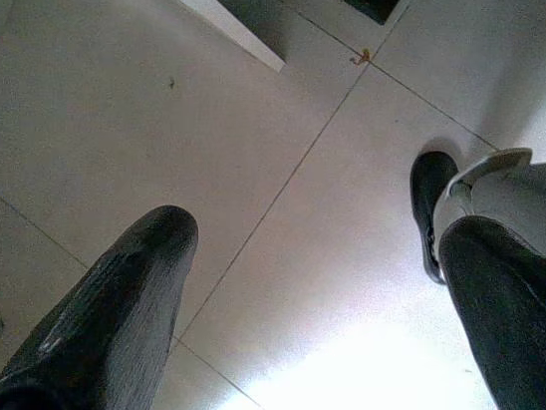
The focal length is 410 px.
distance from the surface at <535, 296> to the pale tiled floor at <300, 171> is roughly 56.8 centimetres
The surface at <213, 383> lies at a distance from the surface at <253, 195> of about 34.9 centimetres.
The range from the camera to the pale tiled floor at <300, 171> is 62.9 centimetres.
From where the picture was taken, the surface at <253, 195> is about 65.0 centimetres away.
Of the surface at <497, 157> and the surface at <325, 168>, the camera is closer to the surface at <497, 157>.
